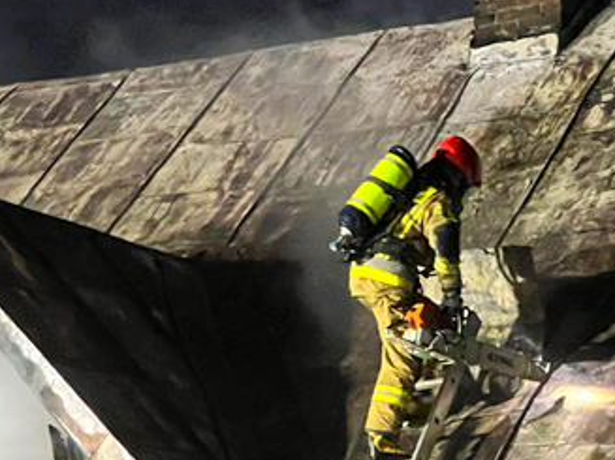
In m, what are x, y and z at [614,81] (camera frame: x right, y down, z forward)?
(1.69, -0.82, 23.69)

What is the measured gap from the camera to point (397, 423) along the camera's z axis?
19.5 meters

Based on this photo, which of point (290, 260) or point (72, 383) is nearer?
point (72, 383)

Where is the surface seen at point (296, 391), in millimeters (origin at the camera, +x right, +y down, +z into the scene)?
(-56, 805, 21350)

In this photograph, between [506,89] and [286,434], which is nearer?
[286,434]

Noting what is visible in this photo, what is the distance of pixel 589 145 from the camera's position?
22658mm

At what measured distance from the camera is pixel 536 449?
61.5 ft

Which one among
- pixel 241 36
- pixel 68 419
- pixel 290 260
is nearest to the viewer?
pixel 68 419

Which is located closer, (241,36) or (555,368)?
(555,368)

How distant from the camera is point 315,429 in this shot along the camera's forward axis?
68.1 ft

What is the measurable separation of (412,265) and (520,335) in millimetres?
658

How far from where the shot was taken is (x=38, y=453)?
21.2 meters

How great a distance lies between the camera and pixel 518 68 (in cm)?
2485

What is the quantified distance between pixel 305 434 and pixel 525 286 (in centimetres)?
145

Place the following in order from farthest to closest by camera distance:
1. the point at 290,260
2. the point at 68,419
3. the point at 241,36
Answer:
the point at 241,36, the point at 290,260, the point at 68,419

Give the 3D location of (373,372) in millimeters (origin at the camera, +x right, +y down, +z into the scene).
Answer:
(323, 702, 21091)

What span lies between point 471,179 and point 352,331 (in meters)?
1.62

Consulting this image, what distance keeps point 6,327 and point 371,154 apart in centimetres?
516

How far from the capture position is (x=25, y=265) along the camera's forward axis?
20.6 metres

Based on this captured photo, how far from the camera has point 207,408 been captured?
20810 millimetres

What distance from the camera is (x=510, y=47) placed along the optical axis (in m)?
25.1

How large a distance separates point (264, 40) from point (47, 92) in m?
33.0

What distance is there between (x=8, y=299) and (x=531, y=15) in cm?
631
